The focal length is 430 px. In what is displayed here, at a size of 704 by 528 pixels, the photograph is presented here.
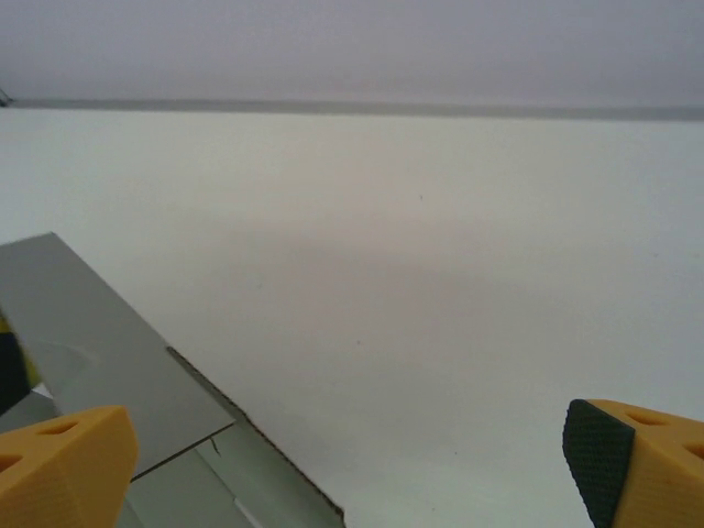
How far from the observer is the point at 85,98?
0.630m

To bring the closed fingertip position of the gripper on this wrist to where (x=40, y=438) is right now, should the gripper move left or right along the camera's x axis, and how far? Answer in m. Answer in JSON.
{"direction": "left", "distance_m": 0.057}

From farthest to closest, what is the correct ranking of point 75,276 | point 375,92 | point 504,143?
point 375,92, point 504,143, point 75,276

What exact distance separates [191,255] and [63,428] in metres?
0.347

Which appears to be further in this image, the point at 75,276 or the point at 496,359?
the point at 496,359

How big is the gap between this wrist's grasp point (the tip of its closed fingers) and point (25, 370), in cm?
20.4

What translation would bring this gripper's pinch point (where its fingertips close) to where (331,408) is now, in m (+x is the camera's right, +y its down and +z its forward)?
(-0.017, 0.070, 0.218)

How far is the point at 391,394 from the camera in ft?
1.017

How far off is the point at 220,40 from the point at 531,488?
1.751 feet

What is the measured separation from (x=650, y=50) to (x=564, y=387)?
312mm

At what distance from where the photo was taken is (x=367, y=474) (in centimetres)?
28.4

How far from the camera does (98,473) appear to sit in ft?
0.269

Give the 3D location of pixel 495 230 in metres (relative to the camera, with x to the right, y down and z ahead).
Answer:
(0.122, -0.028, 0.371)

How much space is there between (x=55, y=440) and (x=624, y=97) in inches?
20.06

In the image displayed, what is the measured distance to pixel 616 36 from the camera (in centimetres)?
37.7

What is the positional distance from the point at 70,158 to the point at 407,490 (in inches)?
21.24

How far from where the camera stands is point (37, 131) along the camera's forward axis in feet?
1.892

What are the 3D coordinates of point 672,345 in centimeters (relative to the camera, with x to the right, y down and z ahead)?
(22.2, 5.8, 29.6)

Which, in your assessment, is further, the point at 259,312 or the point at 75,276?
the point at 259,312

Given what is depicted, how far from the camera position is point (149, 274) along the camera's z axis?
407 mm

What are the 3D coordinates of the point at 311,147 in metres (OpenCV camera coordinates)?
(-0.046, -0.126, 0.467)

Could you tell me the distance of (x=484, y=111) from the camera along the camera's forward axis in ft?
1.509

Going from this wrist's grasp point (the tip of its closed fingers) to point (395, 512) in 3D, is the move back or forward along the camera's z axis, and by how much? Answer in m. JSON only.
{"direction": "forward", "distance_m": 0.176}

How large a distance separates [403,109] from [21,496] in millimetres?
480

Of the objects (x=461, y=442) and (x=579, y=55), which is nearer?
(x=461, y=442)

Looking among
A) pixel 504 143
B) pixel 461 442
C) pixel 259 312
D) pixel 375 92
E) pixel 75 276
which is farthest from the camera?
pixel 375 92

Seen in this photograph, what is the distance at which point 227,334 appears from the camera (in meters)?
0.358
